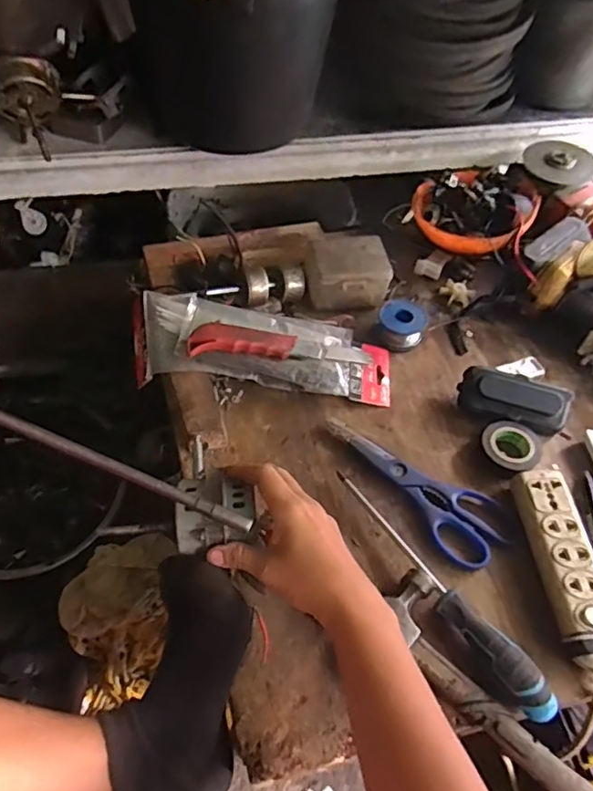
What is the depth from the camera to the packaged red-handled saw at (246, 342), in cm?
62.4
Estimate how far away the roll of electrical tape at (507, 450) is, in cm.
56.9
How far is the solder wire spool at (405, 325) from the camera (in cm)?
65.5
